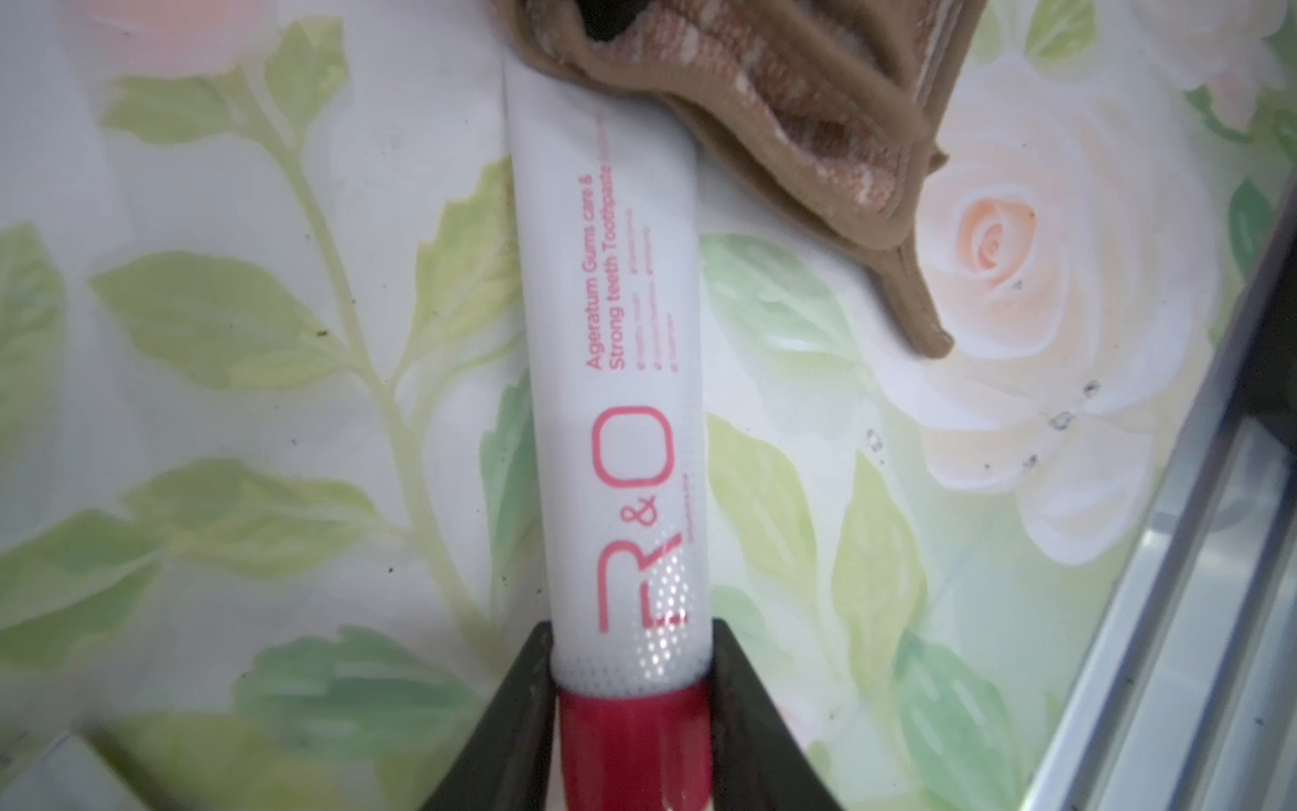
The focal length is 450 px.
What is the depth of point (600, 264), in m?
0.09
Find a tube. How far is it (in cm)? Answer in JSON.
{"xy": [605, 156], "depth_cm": 9.9}
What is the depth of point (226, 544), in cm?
9.0
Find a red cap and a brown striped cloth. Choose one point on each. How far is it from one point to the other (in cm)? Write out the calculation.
Red cap: at (637, 745), depth ~ 7.8 cm
Brown striped cloth: at (808, 88), depth ~ 9.5 cm
Gap in the image plane ~ 12.2 cm
Depth gap = 9.5 - 7.8 = 1.7 cm
Distance = sqrt(gap in the image plane**2 + depth gap**2) = sqrt(12.2**2 + 1.7**2) = 12.3 cm
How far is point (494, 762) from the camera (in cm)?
6.2
